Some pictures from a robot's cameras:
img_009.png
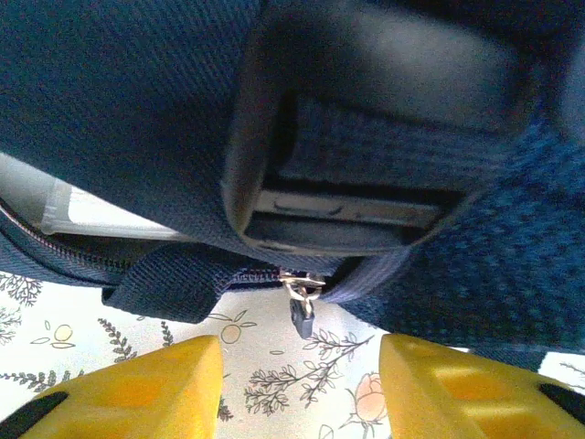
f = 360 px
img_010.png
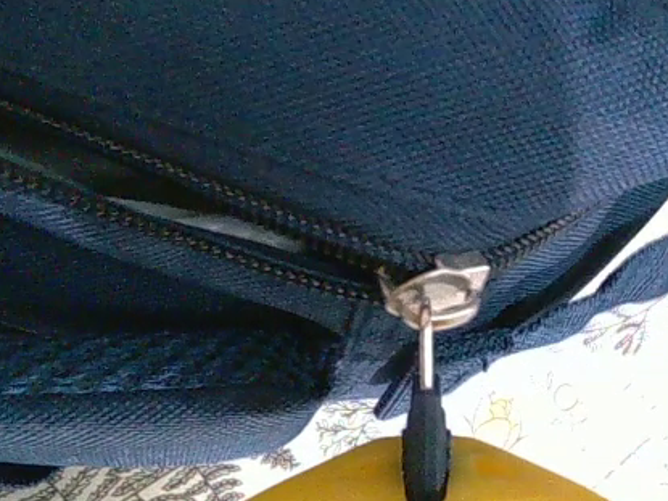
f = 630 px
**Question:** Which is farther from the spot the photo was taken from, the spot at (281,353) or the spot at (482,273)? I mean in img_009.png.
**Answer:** the spot at (281,353)

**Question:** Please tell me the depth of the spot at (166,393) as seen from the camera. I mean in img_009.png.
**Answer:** 2.5 inches

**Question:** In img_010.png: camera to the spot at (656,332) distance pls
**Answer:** 7.9 inches

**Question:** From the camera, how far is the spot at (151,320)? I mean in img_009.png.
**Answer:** 6.1 inches

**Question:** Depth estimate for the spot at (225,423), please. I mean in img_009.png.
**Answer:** 5.5 inches

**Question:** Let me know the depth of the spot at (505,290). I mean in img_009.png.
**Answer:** 3.3 inches

